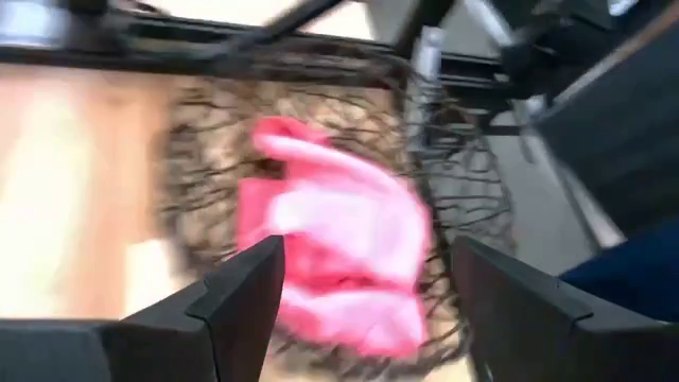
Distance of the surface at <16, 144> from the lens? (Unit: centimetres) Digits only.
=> 30.5
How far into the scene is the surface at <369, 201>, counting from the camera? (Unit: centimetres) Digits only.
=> 28.9
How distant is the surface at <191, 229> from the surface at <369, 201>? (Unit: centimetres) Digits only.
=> 16.5
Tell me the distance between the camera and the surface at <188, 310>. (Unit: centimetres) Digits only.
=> 6.1
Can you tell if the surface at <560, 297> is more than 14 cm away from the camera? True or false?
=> False.
